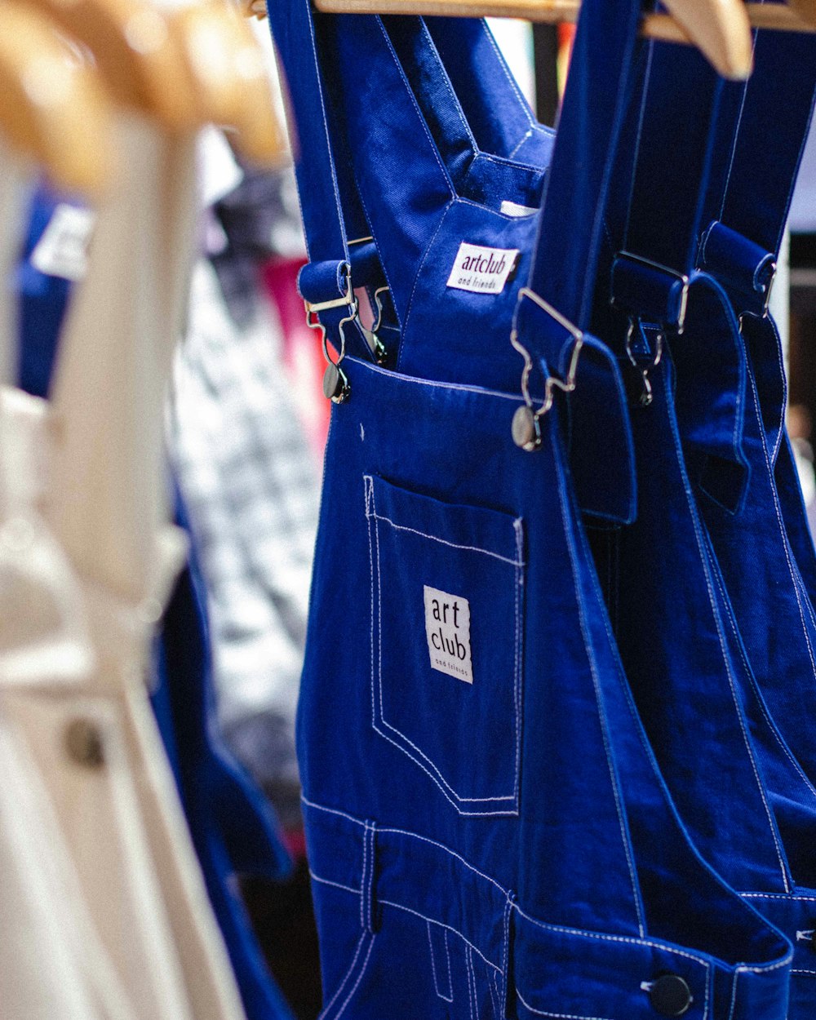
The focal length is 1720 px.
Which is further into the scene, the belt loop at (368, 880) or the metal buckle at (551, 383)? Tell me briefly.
It would be the belt loop.
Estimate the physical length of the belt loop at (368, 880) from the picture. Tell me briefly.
It's about 5.7 cm long.
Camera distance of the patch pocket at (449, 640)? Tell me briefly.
82.3 cm from the camera.
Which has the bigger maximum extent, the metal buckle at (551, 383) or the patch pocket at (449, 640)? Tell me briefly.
my pick is the patch pocket
